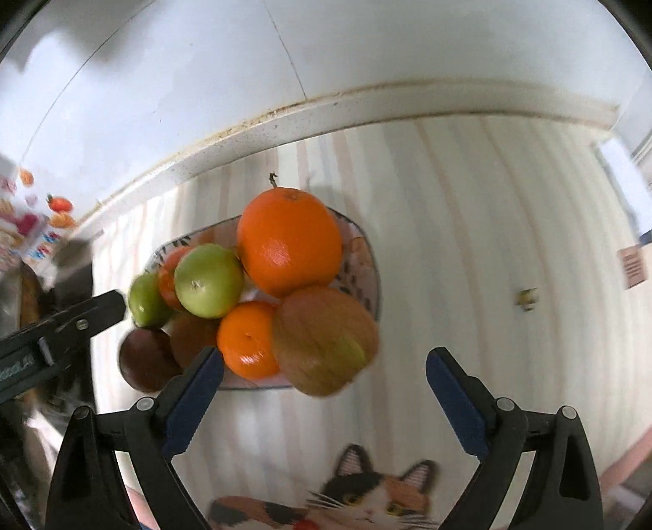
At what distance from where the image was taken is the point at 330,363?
129 mm

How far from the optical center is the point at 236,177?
0.292m

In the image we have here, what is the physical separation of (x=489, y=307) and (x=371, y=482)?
7.45 inches

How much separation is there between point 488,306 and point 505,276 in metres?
0.033

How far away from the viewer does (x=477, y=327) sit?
0.190 metres

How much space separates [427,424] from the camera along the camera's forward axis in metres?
0.177

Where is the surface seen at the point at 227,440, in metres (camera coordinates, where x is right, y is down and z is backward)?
(-0.102, 0.179, -0.209)

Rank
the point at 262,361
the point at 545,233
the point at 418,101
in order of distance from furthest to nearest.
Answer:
the point at 418,101 → the point at 545,233 → the point at 262,361

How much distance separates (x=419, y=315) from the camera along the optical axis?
0.674 feet

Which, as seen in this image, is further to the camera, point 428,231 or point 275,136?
point 275,136

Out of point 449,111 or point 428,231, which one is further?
point 449,111

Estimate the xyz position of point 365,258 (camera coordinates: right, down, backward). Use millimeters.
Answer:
(30, -5, -202)

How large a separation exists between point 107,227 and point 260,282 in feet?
1.334

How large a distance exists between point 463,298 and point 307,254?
0.454ft

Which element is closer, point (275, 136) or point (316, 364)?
point (316, 364)

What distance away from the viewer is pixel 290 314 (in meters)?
0.148

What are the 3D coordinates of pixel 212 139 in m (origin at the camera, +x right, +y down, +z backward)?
(-0.137, -0.154, -0.268)

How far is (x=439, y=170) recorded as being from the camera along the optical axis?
23.6 cm

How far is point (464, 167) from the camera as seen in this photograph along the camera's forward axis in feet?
0.757

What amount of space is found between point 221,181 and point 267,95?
12.3cm

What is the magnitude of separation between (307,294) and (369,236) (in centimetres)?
10.4

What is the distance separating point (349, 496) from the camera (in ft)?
0.555

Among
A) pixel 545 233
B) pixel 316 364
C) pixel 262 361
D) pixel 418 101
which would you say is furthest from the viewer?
pixel 418 101
